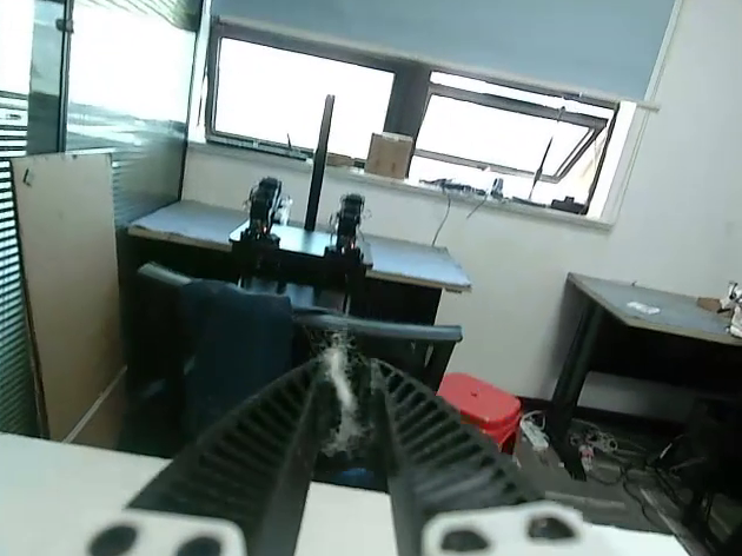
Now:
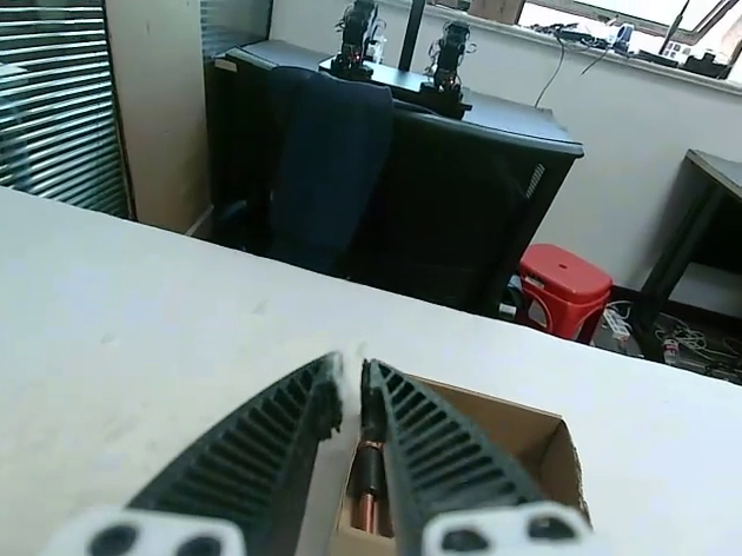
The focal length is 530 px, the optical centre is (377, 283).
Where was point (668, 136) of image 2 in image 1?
[548, 262]
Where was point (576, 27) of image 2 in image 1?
[457, 180]
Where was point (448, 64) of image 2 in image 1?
[347, 231]
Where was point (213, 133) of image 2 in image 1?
[126, 298]
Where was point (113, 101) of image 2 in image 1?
[22, 290]
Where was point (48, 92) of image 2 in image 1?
out of view
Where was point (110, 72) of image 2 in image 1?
[19, 263]
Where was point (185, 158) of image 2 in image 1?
[97, 327]
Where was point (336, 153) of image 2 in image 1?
[244, 360]
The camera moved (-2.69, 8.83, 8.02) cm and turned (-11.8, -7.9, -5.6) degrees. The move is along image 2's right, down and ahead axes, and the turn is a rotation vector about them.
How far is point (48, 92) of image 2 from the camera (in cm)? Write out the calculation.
In image 1: out of view, so can't triangulate
Estimated depth ~ 97.5 cm
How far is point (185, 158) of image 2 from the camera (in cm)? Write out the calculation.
In image 1: (97, 327)
Lens distortion: small
Corrected for the turn = (97, 327) rotated by (11.8, 7.9, 5.6) degrees = (185, 195)
Shift in y = 195 - 158 = 37 px
Pixels from centre = 195 - 283 = -88 px
Depth = (focal length * move down - pixels from centre * move ahead) / shift = (530 * 8.83 - (-88) * 8.02) / 37 = (4679.9 - (-705.76)) / 37 = 5385.66 / 37 = 145.6 cm
